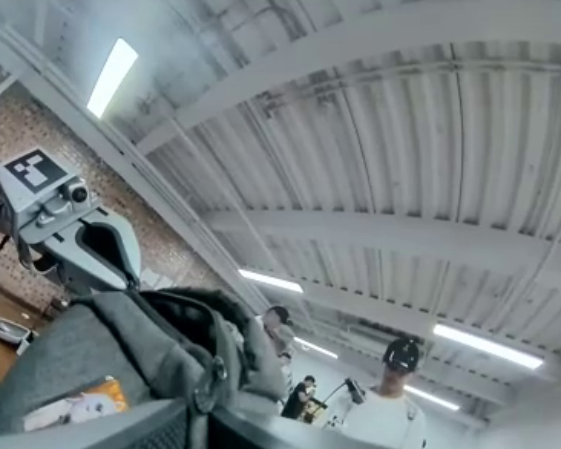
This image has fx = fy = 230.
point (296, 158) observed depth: 2.346 meters
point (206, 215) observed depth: 3.833 meters
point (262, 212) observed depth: 3.160 meters
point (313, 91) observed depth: 1.765 meters
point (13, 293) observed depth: 1.538 meters
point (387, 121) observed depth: 1.720 meters
